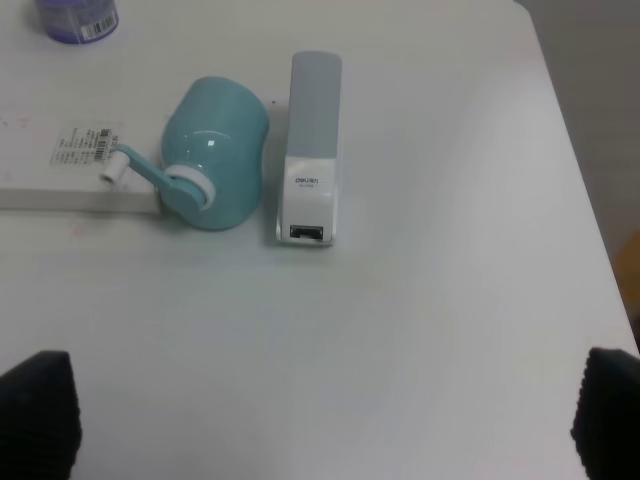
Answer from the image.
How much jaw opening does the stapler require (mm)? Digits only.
35
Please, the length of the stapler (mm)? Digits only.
143
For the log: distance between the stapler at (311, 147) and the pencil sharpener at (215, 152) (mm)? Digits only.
65
